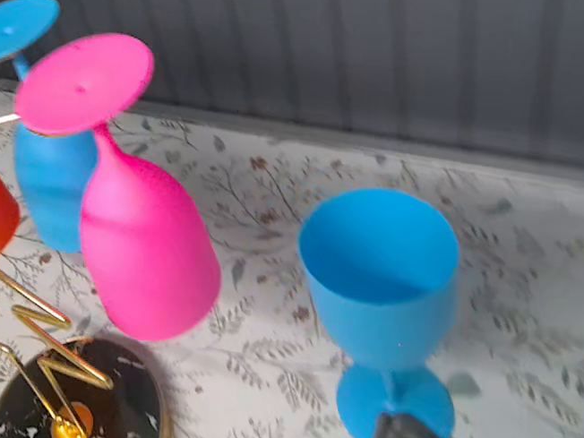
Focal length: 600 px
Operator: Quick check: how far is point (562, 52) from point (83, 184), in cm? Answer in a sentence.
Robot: The direct distance between point (562, 52) and point (83, 184) works out to 41.2 cm.
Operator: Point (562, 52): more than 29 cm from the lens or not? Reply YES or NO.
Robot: YES.
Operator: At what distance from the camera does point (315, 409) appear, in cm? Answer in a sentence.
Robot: Point (315, 409) appears at a camera distance of 51.4 cm.
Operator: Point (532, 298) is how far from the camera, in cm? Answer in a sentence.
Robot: Point (532, 298) has a depth from the camera of 56.3 cm.
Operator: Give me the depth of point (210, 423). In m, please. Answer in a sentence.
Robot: Point (210, 423) appears at a camera distance of 0.512 m.
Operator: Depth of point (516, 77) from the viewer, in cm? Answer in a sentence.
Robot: Point (516, 77) sits 61.9 cm from the camera.
